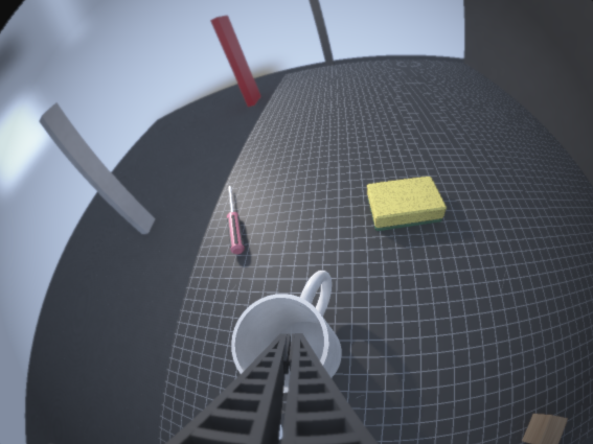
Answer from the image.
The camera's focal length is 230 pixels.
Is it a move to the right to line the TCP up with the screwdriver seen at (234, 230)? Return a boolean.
False
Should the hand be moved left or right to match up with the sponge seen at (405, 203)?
Right.
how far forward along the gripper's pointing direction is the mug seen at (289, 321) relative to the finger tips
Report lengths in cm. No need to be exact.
9 centimetres.
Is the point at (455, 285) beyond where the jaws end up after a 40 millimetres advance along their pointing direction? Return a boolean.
True
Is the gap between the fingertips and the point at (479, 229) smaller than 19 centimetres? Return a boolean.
False
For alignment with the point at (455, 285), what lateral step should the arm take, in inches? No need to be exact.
Right by 7 inches.
